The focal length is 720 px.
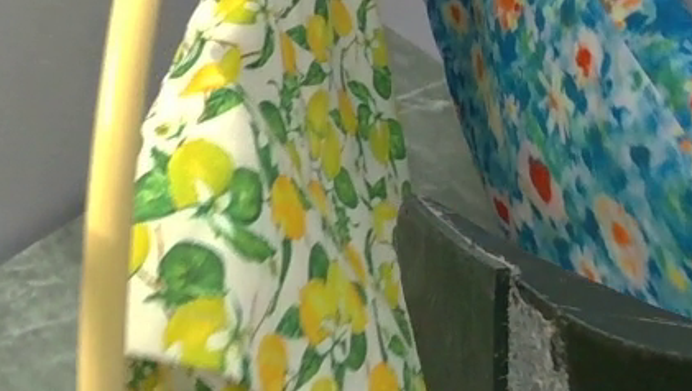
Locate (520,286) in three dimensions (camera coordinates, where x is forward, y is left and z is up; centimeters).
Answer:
(9.8, -2.2, -1.1)

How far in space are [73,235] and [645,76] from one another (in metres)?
0.566

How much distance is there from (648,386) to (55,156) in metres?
0.674

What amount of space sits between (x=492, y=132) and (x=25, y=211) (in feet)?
1.552

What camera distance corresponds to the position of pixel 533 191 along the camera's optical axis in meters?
0.411

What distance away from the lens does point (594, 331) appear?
0.268 ft

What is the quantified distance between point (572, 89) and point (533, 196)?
0.087 metres

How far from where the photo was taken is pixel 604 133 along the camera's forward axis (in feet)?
1.069

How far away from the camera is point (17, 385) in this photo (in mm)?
603

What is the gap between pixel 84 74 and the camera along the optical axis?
2.070ft

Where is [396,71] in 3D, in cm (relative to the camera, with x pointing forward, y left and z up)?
(78.4, -5.3, 13.5)

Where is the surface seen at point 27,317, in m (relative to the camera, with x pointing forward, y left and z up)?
(0.643, 0.298, -0.117)

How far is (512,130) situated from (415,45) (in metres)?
0.404

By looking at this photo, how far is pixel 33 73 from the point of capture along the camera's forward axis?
596 mm

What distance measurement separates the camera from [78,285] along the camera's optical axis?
658mm

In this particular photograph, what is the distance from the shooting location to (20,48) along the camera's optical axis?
1.881 feet

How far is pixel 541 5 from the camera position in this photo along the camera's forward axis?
0.361m
